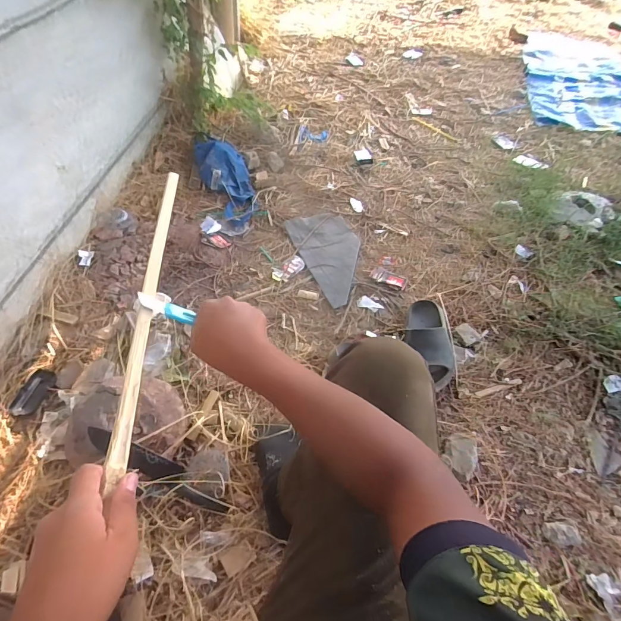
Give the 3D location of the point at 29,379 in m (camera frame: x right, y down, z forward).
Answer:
(-0.645, 0.159, 0.856)

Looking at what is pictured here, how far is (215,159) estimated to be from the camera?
129.2cm

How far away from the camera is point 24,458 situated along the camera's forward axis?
30.01 inches

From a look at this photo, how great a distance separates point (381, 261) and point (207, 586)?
0.903 metres

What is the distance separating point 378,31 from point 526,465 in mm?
2379

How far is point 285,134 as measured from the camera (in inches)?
60.88

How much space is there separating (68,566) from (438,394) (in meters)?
0.779

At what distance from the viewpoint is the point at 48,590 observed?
0.862 ft

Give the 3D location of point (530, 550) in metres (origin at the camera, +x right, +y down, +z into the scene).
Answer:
(0.408, 0.445, 0.692)

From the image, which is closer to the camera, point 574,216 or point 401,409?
point 401,409

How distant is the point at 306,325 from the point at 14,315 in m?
0.716

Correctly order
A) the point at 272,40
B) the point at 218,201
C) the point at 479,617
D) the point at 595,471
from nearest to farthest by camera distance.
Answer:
the point at 479,617, the point at 595,471, the point at 218,201, the point at 272,40

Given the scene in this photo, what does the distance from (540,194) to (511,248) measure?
0.296 m

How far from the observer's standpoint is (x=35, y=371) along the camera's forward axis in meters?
0.870

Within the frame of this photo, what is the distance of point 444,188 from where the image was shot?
1.350 metres

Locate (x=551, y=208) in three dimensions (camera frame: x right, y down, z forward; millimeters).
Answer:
(781, -331, 1211)

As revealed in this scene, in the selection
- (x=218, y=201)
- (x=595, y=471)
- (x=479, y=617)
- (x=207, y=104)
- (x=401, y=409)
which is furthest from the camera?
(x=207, y=104)

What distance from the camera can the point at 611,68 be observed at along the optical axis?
1863 mm

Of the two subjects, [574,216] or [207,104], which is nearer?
[574,216]

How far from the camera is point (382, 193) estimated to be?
1.334 m

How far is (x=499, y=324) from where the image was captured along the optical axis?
38.25 inches

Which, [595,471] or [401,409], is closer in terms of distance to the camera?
[401,409]

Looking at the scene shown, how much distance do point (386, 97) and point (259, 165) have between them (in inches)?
31.06
